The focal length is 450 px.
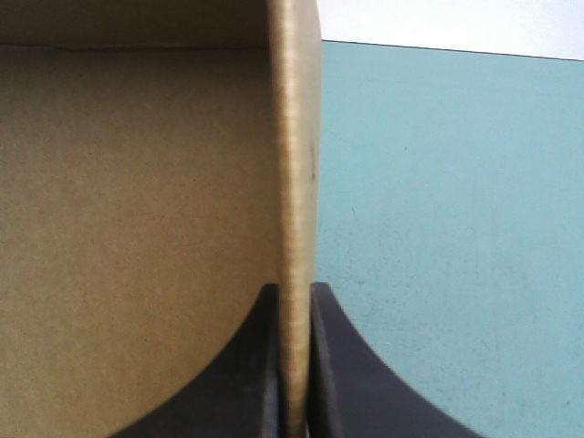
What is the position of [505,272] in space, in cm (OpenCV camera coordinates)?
(18.4, 6.4, 39.0)

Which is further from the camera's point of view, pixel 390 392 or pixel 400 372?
pixel 400 372

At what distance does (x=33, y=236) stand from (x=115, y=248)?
0.122ft

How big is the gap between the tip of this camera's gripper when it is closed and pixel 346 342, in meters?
0.035

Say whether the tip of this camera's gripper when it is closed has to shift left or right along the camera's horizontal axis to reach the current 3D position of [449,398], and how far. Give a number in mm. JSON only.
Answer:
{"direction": "right", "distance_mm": 119}

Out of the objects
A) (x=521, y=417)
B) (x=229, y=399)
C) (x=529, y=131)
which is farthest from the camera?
(x=529, y=131)

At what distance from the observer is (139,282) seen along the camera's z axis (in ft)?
0.631

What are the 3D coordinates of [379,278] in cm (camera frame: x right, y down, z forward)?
(7.6, 7.0, 39.0)

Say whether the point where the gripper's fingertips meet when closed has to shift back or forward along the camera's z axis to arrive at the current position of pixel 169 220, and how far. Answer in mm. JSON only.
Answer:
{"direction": "forward", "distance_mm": 69}

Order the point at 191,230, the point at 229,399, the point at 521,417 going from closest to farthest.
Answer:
1. the point at 229,399
2. the point at 191,230
3. the point at 521,417

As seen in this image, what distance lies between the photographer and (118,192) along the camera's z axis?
194mm

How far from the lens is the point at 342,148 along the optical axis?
45.4cm

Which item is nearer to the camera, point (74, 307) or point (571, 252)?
point (74, 307)

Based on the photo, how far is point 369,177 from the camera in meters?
0.437

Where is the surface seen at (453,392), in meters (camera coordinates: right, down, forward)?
(0.124, 0.149, 0.347)

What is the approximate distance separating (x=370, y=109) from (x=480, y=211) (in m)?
0.151

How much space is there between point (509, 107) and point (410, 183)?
145 mm

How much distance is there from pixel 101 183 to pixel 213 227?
0.052m

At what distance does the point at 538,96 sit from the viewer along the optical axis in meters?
0.479

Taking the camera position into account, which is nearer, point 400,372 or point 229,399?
point 229,399

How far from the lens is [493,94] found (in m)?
0.483

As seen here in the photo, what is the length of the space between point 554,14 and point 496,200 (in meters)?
0.273

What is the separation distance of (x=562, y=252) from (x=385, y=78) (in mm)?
244

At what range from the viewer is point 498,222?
412mm

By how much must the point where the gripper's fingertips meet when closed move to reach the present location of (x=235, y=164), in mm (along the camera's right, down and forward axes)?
(-24, -46, 67)

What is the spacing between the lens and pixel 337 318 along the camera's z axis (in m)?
0.098

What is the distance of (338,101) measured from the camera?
0.483 m
